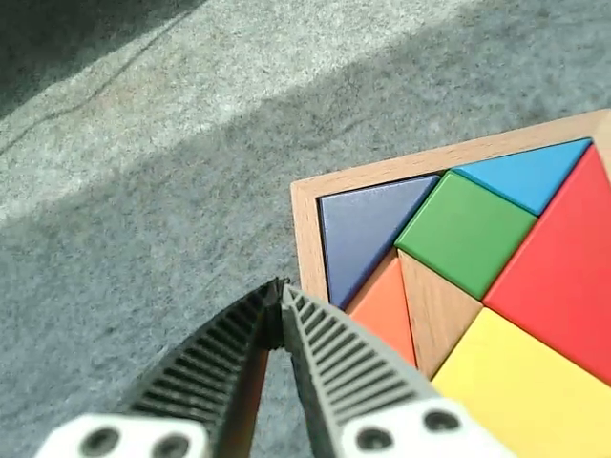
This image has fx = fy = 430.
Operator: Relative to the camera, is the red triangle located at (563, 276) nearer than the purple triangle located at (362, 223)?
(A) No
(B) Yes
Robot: (B) Yes
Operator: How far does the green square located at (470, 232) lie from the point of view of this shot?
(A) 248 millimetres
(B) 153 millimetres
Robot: (B) 153 millimetres
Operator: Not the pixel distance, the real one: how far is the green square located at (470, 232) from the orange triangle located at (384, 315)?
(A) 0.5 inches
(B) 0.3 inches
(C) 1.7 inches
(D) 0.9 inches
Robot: (C) 1.7 inches
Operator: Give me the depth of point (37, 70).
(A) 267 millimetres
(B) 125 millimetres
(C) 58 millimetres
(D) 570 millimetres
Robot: (A) 267 millimetres
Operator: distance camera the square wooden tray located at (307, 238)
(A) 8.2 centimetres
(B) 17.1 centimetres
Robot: (B) 17.1 centimetres
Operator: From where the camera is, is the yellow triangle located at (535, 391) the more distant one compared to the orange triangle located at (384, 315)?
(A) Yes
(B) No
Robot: (B) No
